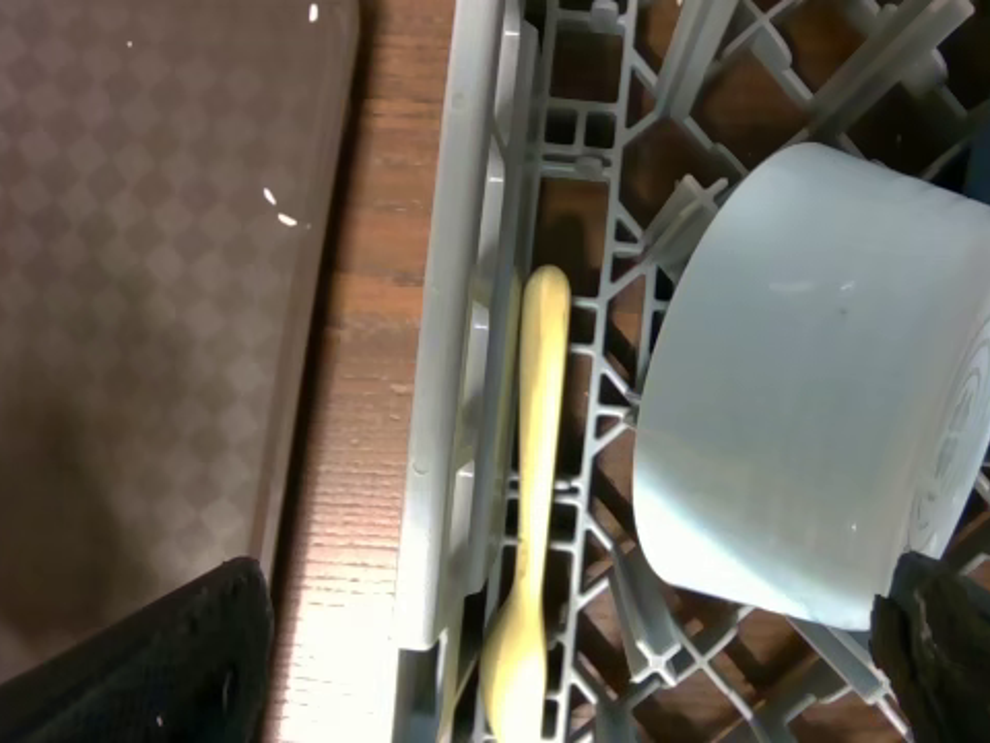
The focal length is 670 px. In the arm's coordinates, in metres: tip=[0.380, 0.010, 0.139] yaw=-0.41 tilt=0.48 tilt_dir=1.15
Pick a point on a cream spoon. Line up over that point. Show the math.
Cream spoon: at (529, 475)
Spot straight below the gripper: (565, 492)
Error right in the picture: about -0.011 m
Error up in the picture: about 0.006 m
Picture right, in the arm's axes = (cos(yaw), sin(yaw)) = (cos(-0.41), sin(-0.41)) = (0.917, -0.399)
Picture up, in the arm's axes = (-sin(yaw), cos(yaw)) = (0.399, 0.917)
Move = error right * picture right + error up * picture up = -0.011 * (0.917, -0.399) + 0.006 * (0.399, 0.917) = (-0.008, 0.010) m
Goal = tip + move = (0.380, 0.010) + (-0.008, 0.010) = (0.372, 0.020) m
Distance to move = sqrt((-0.008)^2 + 0.010^2) = 0.013 m
Lined up already (within 0.02 m)? 0.013 < 0.02, so yes
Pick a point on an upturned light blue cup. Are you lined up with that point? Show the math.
Upturned light blue cup: at (842, 413)
Spot straight below the gripper: (565, 492)
Error right in the picture: about 0.050 m
Error up in the picture: about 0.028 m
Picture right, in the arm's axes = (cos(yaw), sin(yaw)) = (cos(-0.41), sin(-0.41)) = (0.917, -0.399)
Picture up, in the arm's axes = (-sin(yaw), cos(yaw)) = (0.399, 0.917)
Move = error right * picture right + error up * picture up = 0.050 * (0.917, -0.399) + 0.028 * (0.399, 0.917) = (0.057, 0.006) m
Goal = tip + move = (0.380, 0.010) + (0.057, 0.006) = (0.437, 0.016) m
Distance to move = sqrt(0.057^2 + 0.006^2) = 0.057 m
Lined up (within 0.02 m)? 0.057 >= 0.02, so no
